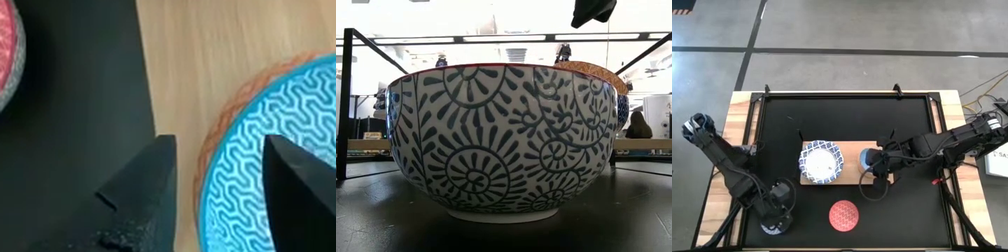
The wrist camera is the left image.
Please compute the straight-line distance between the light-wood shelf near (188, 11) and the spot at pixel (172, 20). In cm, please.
My estimate is 1.1 cm.
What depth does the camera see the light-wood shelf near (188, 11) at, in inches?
Maybe 10.6 in.
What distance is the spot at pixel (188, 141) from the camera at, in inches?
Estimated at 10.3 in.
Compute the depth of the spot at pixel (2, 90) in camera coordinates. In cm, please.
Around 26.3 cm.
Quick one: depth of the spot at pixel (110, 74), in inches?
I'd say 12.4 in.
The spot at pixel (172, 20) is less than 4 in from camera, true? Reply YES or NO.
NO
